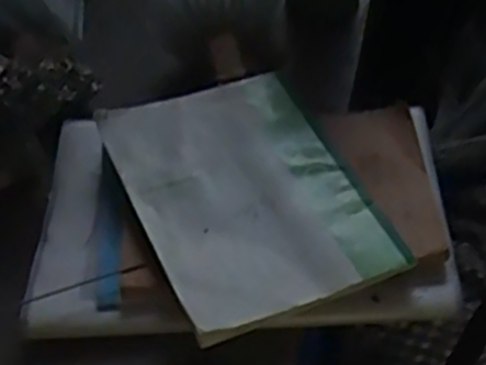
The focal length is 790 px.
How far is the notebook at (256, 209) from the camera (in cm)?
50.1
